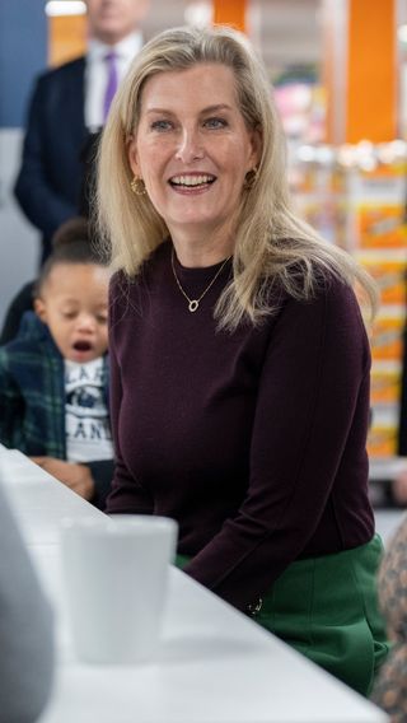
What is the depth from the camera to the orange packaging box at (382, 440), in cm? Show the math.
Opposite edges: (381, 427), (381, 458)
Real size across the line of sight ≈ 16.4 cm
Apparent size = 458 - 427 = 31 px
Focal length ≈ 2210 px
Distance = focal length · real size / apparent size = 2210 · 16.4 / 31 = 1169.2 cm
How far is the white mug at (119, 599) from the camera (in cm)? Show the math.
Opposite edges: (119, 515), (119, 665)
Real size across the line of sight ≈ 11.7 cm
Apparent size = 665 - 515 = 150 px
Distance = focal length · real size / apparent size = 2210 · 11.7 / 150 = 172.4 cm
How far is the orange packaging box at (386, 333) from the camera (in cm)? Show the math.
Opposite edges: (390, 312), (385, 360)
Real size across the line of sight ≈ 25.6 cm
Apparent size = √((390 - 385)² + (360 - 312)²) = 48 px
Distance = focal length · real size / apparent size = 2210 · 25.6 / 48 = 1178.7 cm
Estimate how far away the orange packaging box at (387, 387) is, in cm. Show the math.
Opposite edges: (385, 369), (385, 404)
Real size across the line of sight ≈ 18.0 cm
Apparent size = 404 - 369 = 35 px
Distance = focal length · real size / apparent size = 2210 · 18.0 / 35 = 1136.6 cm
